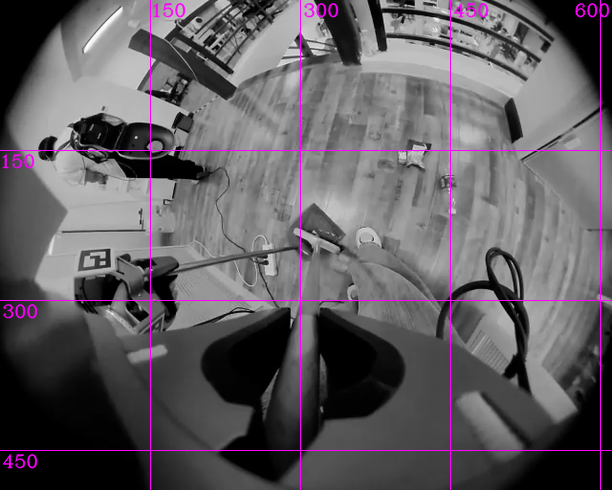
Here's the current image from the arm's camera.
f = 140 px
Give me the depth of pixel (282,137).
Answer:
Roughly 88.8 cm
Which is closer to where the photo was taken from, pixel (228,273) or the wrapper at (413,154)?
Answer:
The wrapper at (413,154)
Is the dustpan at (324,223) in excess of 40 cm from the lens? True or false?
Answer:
True
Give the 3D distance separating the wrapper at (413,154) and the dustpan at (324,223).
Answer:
Roughly 58.6 cm
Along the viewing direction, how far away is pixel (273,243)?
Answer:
Roughly 94.3 cm
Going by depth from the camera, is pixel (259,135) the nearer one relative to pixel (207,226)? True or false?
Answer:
True
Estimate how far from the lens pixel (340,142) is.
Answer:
Roughly 72.2 cm
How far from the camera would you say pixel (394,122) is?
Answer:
Roughly 58.4 cm
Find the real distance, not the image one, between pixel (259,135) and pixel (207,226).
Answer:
Roughly 99.1 cm
